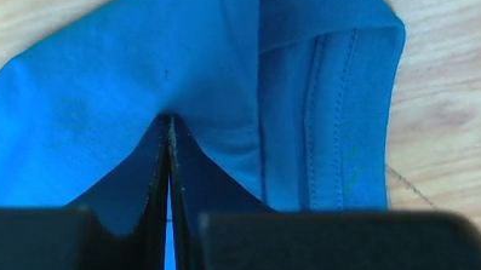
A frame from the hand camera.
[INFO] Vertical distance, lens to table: 128 mm
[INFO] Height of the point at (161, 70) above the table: 0 mm
